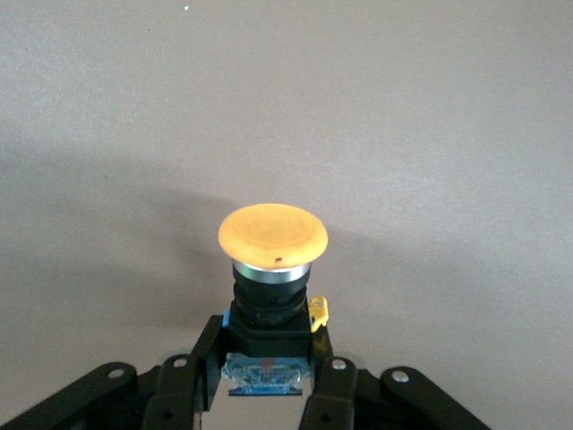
How far is the spot at 327,136 from me, looking through this camera in centimeters?
Answer: 21.2
closest to cam between the spot at 60,21 and the button located at 274,236?
Answer: button located at 274,236
Please give distance of the button located at 274,236 from the spot at 547,241. [centimeters]
Answer: 22.7
Guess how far the spot at 232,44 is from the lens. [centimeters]
Answer: 19.7
So how far is the spot at 327,136 from the spot at 32,304 in centimeters?
Answer: 19.8
What's the length of the vector from the spot at 60,21 to the spot at 232,44 in centimeters?
Answer: 9.0
The spot at 32,304 or the spot at 507,216, farther from camera?
Answer: spot at 507,216
